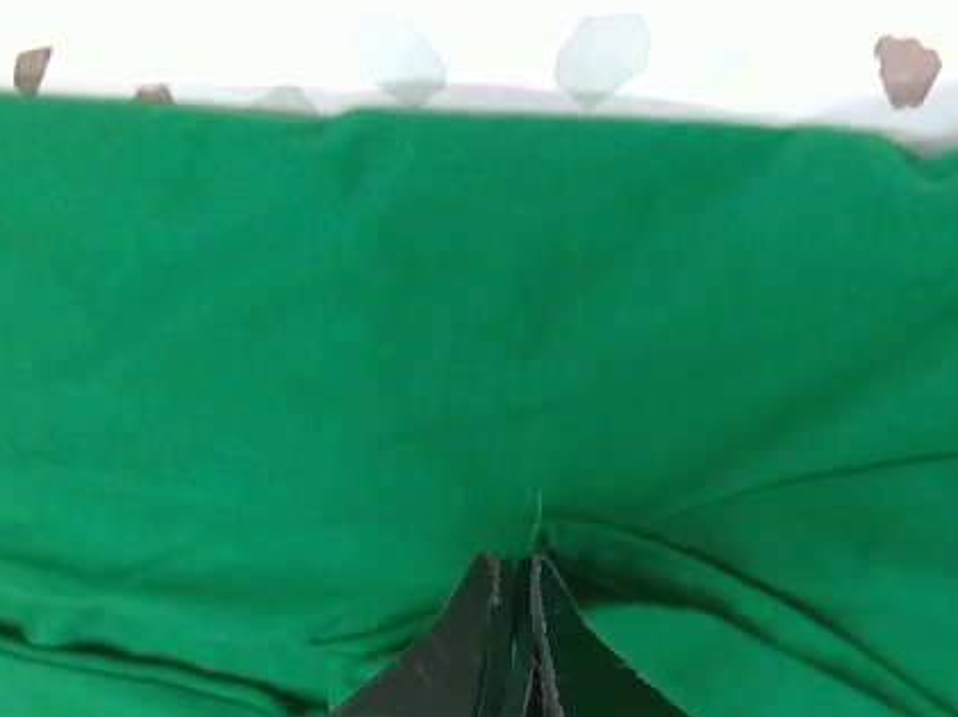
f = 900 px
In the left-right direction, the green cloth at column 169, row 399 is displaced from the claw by 6.9 cm to the left.
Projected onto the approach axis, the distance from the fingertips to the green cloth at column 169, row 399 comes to 4.1 cm.
